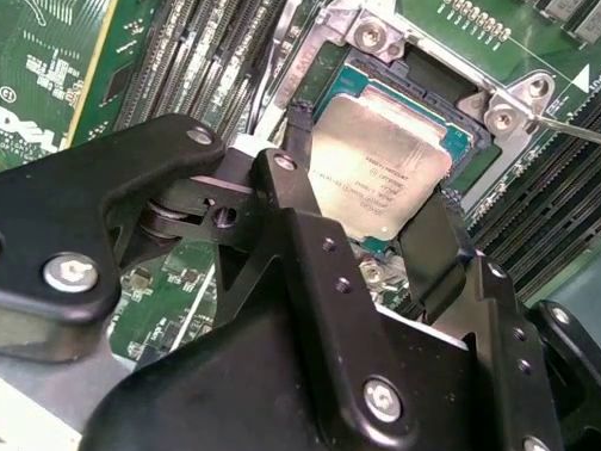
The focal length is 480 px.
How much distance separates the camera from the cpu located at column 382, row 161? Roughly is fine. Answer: 14 cm
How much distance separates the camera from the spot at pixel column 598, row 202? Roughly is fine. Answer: 15 cm
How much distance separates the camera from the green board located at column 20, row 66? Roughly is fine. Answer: 15 cm
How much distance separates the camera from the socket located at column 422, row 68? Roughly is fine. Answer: 13 cm
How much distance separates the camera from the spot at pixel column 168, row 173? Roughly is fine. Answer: 9 cm
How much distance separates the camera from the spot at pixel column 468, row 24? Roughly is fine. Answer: 13 cm
